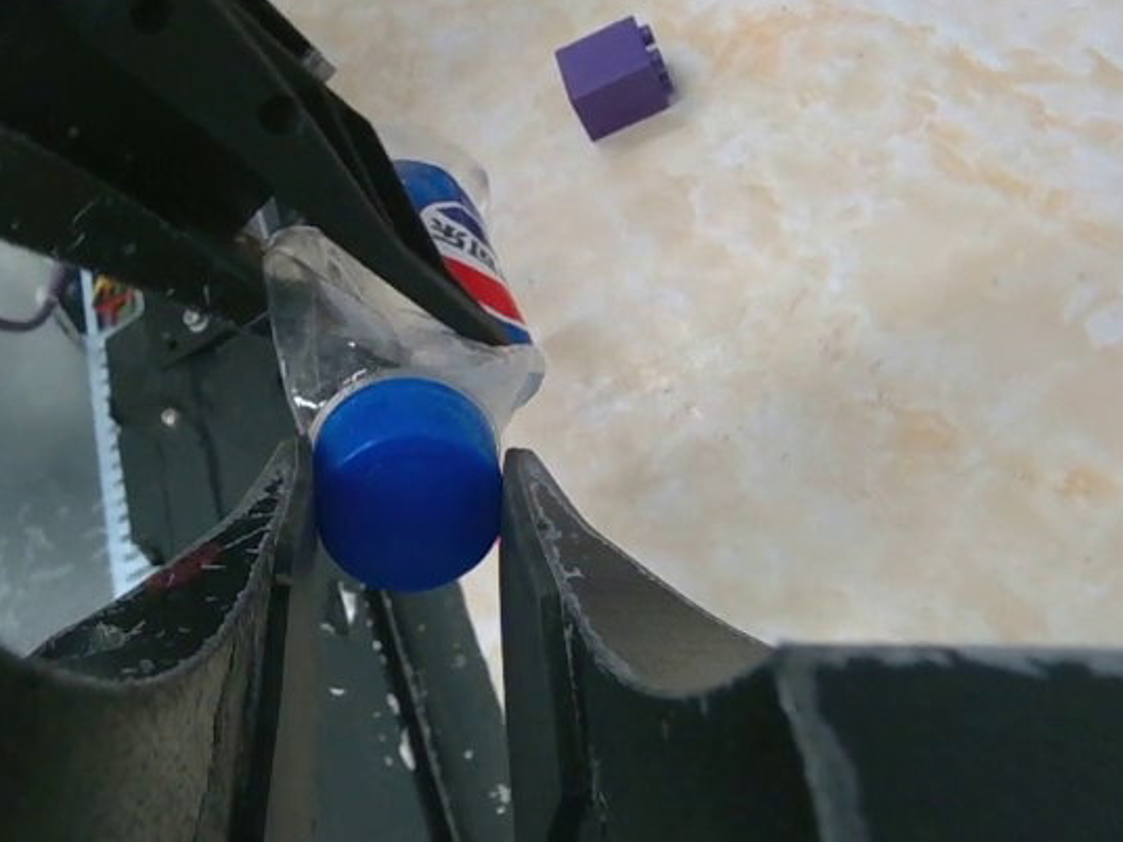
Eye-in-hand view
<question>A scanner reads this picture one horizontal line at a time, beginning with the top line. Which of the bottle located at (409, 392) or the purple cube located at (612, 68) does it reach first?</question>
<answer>The purple cube</answer>
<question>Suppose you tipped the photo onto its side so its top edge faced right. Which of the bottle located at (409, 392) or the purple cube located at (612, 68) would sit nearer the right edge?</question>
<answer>The purple cube</answer>
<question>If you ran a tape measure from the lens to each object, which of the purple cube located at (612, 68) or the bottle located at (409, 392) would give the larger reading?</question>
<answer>The purple cube</answer>
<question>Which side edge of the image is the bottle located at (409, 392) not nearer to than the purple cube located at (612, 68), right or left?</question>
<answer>Right</answer>
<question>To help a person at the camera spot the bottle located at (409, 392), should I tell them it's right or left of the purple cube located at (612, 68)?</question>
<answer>Left</answer>
